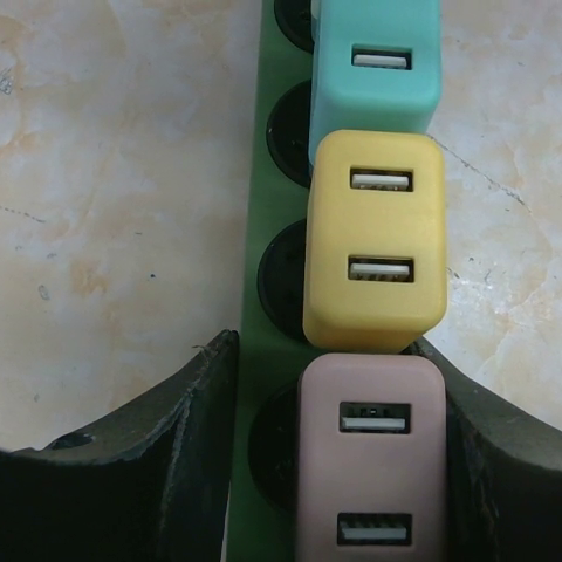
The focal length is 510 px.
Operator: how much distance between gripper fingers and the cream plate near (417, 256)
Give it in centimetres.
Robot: not in frame
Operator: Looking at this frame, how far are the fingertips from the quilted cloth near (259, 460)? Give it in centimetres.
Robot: not in this picture
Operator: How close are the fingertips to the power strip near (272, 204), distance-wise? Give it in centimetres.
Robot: 4.4
